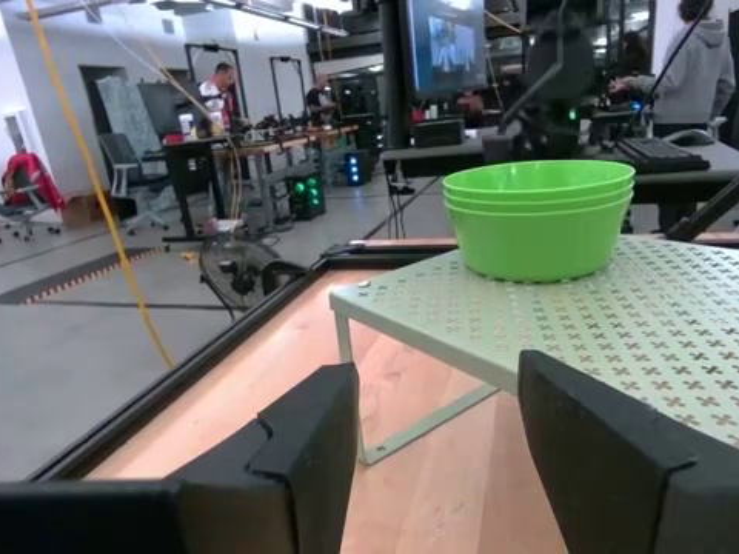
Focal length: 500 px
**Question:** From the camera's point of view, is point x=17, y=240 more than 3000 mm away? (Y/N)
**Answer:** Y.

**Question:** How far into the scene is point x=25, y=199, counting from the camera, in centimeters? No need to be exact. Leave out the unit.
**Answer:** 524

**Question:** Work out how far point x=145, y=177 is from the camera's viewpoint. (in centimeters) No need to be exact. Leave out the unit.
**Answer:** 500

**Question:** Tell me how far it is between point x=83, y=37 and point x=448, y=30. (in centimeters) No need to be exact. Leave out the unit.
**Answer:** 508

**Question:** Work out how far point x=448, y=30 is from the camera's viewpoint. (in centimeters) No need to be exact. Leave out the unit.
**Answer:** 119

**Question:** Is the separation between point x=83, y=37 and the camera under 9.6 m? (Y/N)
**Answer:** Y.

